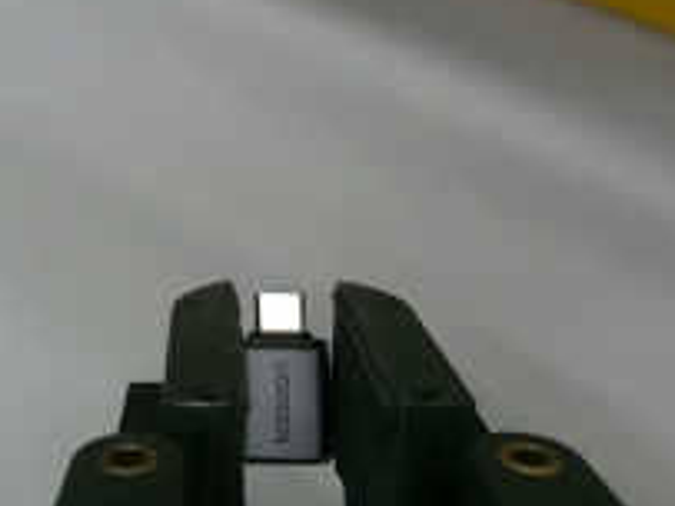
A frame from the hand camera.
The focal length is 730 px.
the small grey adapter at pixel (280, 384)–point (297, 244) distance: 8 centimeters
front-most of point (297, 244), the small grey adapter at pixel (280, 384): the small grey adapter at pixel (280, 384)
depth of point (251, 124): 19 centimeters
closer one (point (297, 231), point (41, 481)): point (41, 481)
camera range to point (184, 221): 17 centimeters
